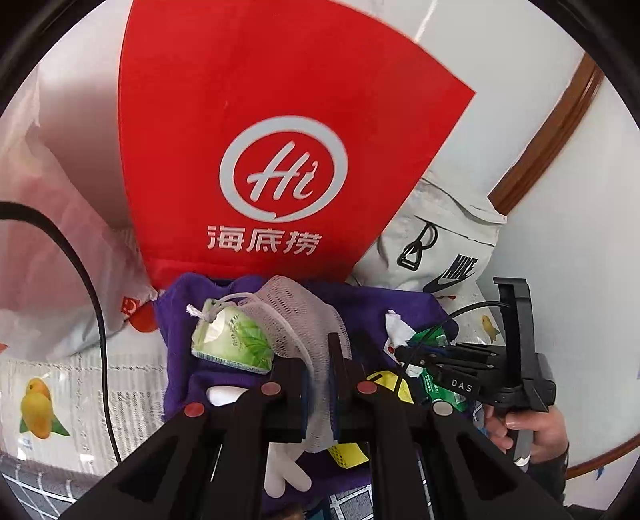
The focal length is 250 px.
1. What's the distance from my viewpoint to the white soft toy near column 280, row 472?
13.7 cm
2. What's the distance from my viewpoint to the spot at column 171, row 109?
9.2 cm
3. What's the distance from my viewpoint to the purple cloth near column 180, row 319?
19.0 cm
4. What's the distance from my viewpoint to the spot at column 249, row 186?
15.1 cm
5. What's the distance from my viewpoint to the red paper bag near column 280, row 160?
14.0 cm
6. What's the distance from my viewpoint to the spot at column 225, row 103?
10.0 cm
